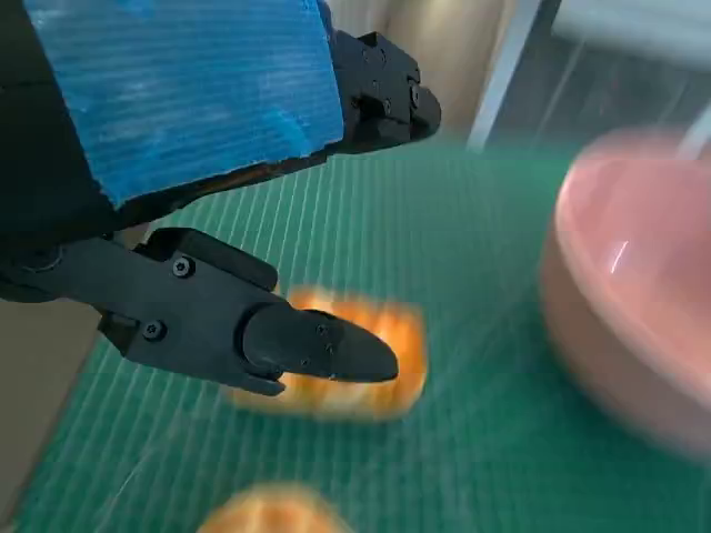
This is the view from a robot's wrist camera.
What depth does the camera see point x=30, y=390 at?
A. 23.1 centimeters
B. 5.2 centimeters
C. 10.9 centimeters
A. 23.1 centimeters
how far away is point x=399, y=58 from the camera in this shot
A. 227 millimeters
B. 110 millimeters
B. 110 millimeters
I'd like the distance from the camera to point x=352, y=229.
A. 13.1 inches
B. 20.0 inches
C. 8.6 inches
A. 13.1 inches
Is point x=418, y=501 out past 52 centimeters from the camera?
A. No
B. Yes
A. No
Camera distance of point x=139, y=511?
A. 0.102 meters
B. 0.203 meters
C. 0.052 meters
B. 0.203 meters
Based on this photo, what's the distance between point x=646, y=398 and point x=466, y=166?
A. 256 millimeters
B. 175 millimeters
A. 256 millimeters
